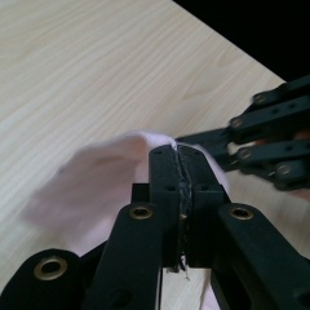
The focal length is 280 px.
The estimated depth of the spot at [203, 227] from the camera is 0.082 meters.
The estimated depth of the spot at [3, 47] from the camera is 0.288 meters.
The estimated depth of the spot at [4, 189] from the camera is 0.223 meters.
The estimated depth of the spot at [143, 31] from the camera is 0.366 meters.
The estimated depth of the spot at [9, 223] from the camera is 0.212 meters.
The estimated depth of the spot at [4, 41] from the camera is 0.292 meters.
